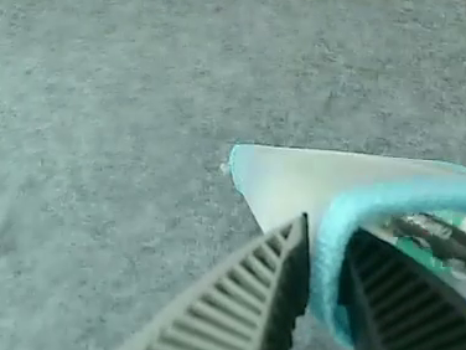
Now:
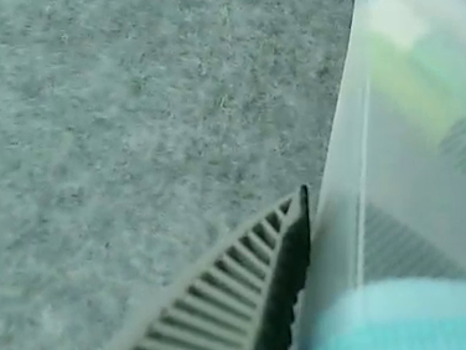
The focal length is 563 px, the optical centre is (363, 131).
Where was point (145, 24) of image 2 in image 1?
[180, 183]
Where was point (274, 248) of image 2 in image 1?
on the gripper
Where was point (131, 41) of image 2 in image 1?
[171, 194]
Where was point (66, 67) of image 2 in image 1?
[124, 214]
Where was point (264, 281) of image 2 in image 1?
on the gripper
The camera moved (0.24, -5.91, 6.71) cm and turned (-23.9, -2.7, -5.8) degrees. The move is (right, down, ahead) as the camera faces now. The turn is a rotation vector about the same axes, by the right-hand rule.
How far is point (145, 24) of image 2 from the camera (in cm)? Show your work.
In image 1: (180, 183)
Lens distortion: small
Without the rotation = (180, 183) rotated by (23.9, 2.7, 5.8) degrees = (208, -76)
Parallax in y = -76 - 24 = -100 px
Pixels from centre = -76 - 131 = -207 px
Depth = (focal length · move down - pixels from centre · move ahead) / parallax = (563 · (-5.91) - (-207) · 6.71) / (-100) = (-3327.33 - (-1388.97)) / (-100) = -1938.36 / (-100) = 19.4 cm
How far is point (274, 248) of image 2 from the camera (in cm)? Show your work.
In image 1: it moves with the camera, so can't triangulate
Estimated depth ≈ 10.9 cm
